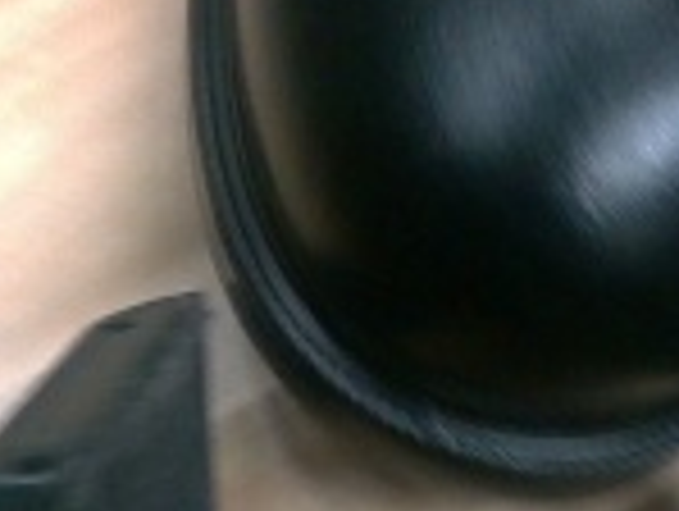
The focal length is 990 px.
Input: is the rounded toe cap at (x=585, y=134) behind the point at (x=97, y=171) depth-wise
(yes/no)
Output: No
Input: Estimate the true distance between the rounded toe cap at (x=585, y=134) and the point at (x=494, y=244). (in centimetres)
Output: My estimate is 1.1 centimetres.
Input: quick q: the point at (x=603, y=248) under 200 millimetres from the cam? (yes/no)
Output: Yes
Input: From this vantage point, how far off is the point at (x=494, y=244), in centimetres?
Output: The depth is 7.7 centimetres.
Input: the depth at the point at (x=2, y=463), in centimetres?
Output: Depth: 6.7 centimetres.
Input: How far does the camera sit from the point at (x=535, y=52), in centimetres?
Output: I'd say 7.8 centimetres.
